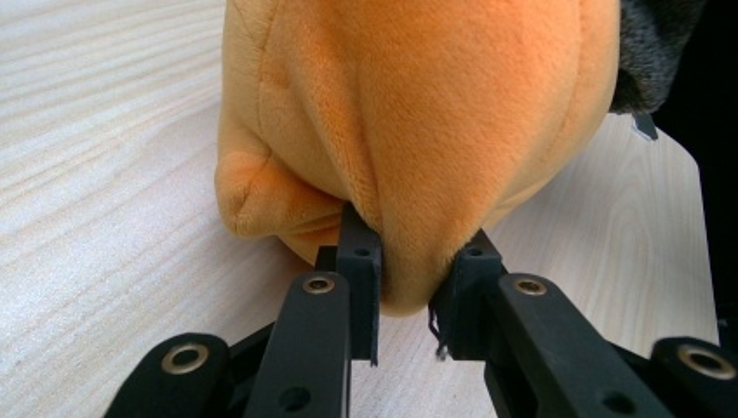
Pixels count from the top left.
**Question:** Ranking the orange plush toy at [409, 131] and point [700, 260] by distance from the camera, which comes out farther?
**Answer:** Point [700, 260].

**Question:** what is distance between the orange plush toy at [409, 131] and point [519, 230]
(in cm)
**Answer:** 14.8 centimetres.

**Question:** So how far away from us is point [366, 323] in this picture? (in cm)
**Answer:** 8.0 centimetres.

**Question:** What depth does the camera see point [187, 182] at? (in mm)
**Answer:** 141 millimetres.

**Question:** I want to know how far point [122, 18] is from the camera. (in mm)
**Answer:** 178 millimetres.

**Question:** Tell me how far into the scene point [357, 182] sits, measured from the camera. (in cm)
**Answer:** 8.0 centimetres.

